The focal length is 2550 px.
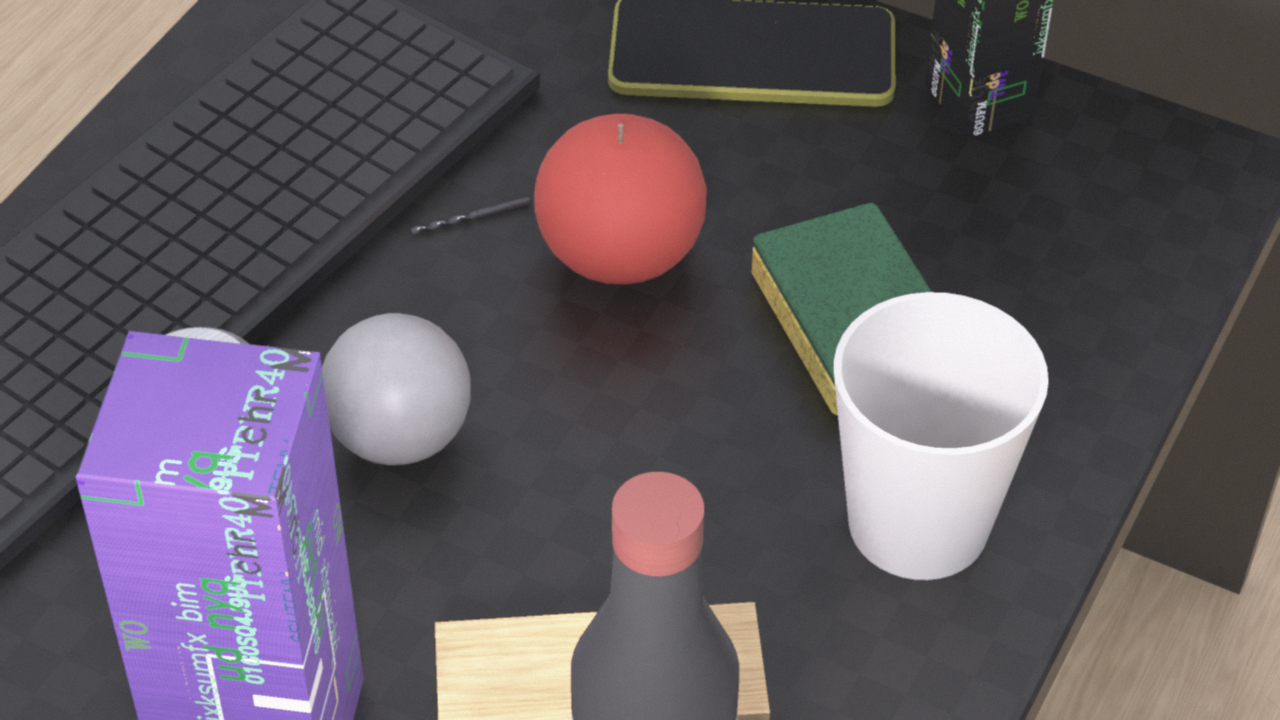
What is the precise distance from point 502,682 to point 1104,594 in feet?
3.102

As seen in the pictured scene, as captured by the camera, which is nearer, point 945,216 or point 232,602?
point 232,602

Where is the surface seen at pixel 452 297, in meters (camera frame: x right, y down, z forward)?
(-0.088, -0.030, 1.205)

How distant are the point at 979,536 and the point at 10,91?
4.464 ft

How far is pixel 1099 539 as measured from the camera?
43.85 inches

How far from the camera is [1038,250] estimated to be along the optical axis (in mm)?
1228

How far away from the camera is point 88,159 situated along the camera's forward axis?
4.148ft

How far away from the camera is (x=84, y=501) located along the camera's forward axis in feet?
2.886

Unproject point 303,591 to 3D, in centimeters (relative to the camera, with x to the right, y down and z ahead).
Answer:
(-12.2, 8.4, 92.4)

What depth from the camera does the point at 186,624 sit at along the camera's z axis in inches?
36.55

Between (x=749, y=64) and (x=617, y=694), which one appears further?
(x=749, y=64)

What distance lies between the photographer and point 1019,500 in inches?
44.39

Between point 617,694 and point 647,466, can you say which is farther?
point 647,466

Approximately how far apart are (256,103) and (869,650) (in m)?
0.426

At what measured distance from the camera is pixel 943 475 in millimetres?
1027

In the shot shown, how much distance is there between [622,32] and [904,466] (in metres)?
0.376

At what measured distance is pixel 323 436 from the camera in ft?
3.048
